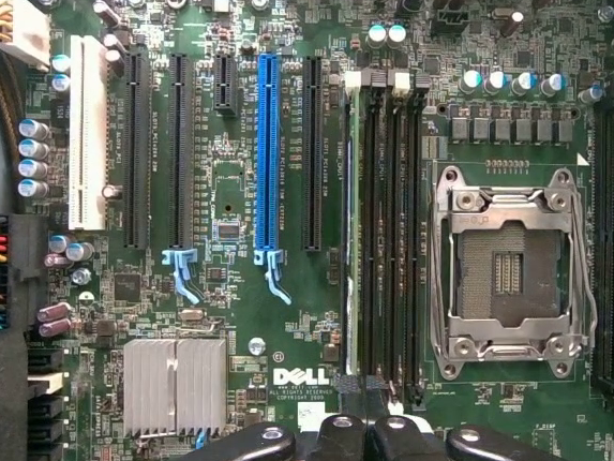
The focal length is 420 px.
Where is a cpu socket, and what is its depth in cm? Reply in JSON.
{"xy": [508, 268], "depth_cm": 20.6}
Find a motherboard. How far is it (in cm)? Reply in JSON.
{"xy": [309, 193], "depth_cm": 19.9}
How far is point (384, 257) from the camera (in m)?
0.203
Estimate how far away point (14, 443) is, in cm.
16.8
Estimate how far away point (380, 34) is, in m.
0.198
